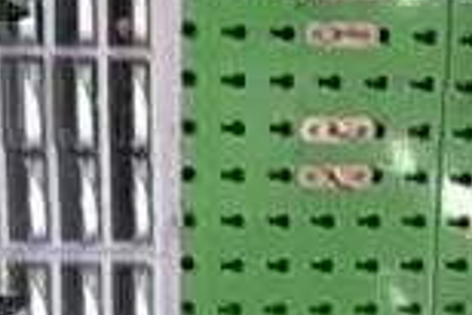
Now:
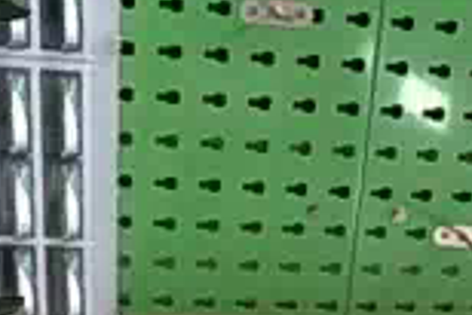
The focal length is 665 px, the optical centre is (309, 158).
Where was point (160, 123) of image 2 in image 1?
[224, 292]
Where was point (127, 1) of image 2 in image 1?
[188, 174]
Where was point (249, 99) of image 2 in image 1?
[311, 263]
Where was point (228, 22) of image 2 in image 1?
[288, 189]
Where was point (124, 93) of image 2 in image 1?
[186, 263]
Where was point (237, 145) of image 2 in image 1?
[300, 310]
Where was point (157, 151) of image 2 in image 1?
out of view
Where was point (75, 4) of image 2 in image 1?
[146, 198]
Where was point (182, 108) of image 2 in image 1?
[245, 276]
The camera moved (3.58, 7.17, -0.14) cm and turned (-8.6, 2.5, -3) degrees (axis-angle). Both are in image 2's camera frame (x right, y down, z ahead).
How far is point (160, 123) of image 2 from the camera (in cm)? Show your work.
Match in image 1: (224, 292)
Lens distortion: small
With the camera's turn undone = (224, 292) rotated by (8.6, -2.5, 3) degrees = (192, 186)
Shift in y = 186 - 123 = 63 px
Pixels from centre = 186 - 158 = 28 px
Depth = (focal length · move down - pixels from centre · move ahead) / shift = (665 · 7.17 - 28 · (-0.14)) / 63 = (4768.05 - (-3.92)) / 63 = 4771.97 / 63 = 75.7 cm
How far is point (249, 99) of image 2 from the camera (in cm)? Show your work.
Match in image 1: (311, 263)
Lens distortion: small
With the camera's turn undone = (311, 263) rotated by (8.6, -2.5, 3) degrees = (279, 162)
Shift in y = 162 - 99 = 63 px
Pixels from centre = 162 - 158 = 4 px
Depth = (focal length · move down - pixels from centre · move ahead) / shift = (665 · 7.17 - 4 · (-0.14)) / 63 = (4768.05 - (-0.56)) / 63 = 4768.61 / 63 = 75.7 cm
